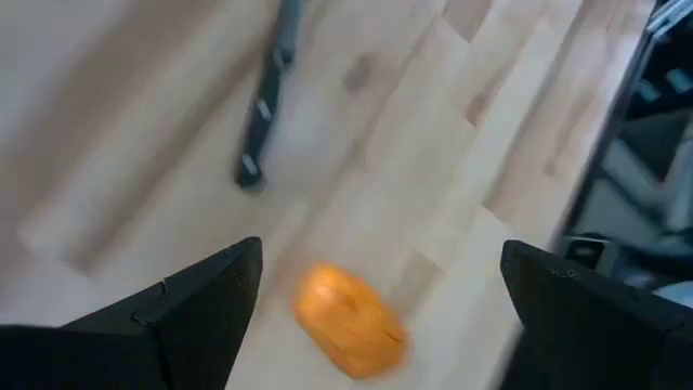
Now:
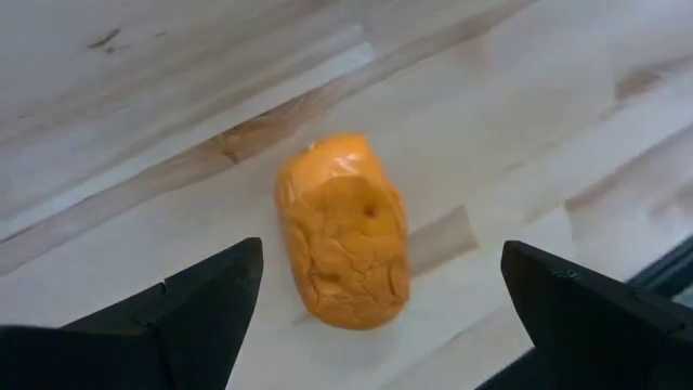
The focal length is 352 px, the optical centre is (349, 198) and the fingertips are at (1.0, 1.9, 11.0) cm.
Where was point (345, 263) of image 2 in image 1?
[355, 340]
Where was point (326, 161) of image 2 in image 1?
[314, 293]
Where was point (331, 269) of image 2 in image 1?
[349, 347]
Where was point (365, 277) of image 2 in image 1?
[371, 340]
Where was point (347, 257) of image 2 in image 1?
[354, 336]
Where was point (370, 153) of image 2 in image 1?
[334, 271]
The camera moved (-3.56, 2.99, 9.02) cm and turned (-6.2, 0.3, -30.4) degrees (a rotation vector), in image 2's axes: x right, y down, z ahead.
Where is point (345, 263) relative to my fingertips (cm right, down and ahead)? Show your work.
Match in image 1: (355, 340)
Lens distortion: small
Without the rotation = (355, 340) rotated by (6.2, -0.3, 30.4) degrees = (293, 283)
Disparity in x = 293 - 345 = -52 px
Pixels from centre = 293 - 349 = -56 px
Depth = (focal length * move right - pixels from centre * move ahead) / disparity = (352 * (-3.56) - (-56) * 9.02) / (-52) = (-1253.12 - (-505.12)) / (-52) = -748 / (-52) = 14.4 cm
Right of the camera = (x - centre x) * depth / focal length = (345 - 349) * 14.4 / 352 = -0.2 cm
Down from the camera = (y - centre y) * depth / focal length = (263 - 198) * 14.4 / 352 = 2.7 cm
Offset = (right, down, depth) - fingertips = (-0.2, 2.7, 14.4) - (1.0, 1.9, 11.0) = (-1.2, 0.8, 3.4) cm
Between the fingers? no
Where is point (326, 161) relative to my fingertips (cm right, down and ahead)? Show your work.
Match in image 1: (314, 293)
Lens distortion: small
Without the rotation = (314, 293) rotated by (6.2, -0.3, 30.4) degrees = (280, 225)
Disparity in y = 225 - 161 = 64 px
Pixels from centre = 225 - 198 = 27 px
Depth = (focal length * move down - pixels from centre * move ahead) / disparity = (352 * 2.99 - 27 * 9.02) / 64 = (1052.48 - 243.54) / 64 = 808.94 / 64 = 12.6 cm
Right of the camera = (x - centre x) * depth / focal length = (326 - 349) * 12.6 / 352 = -0.8 cm
Down from the camera = (y - centre y) * depth / focal length = (161 - 198) * 12.6 / 352 = -1.3 cm
Offset = (right, down, depth) - fingertips = (-0.8, -1.3, 12.6) - (1.0, 1.9, 11.0) = (-1.8, -3.2, 1.6) cm
Between the fingers? no
